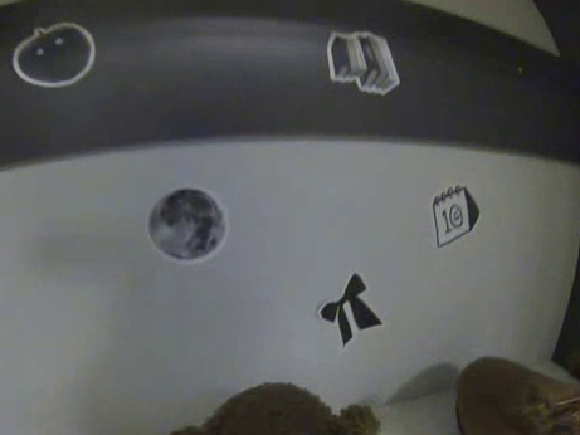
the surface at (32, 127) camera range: 16.8 cm
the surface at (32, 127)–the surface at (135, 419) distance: 20.5 cm
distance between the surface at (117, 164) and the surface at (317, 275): 12.7 cm
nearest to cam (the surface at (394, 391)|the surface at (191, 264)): the surface at (191, 264)
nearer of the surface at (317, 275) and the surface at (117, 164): the surface at (117, 164)
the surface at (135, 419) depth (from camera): 20.5 cm
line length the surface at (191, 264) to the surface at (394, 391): 18.0 cm
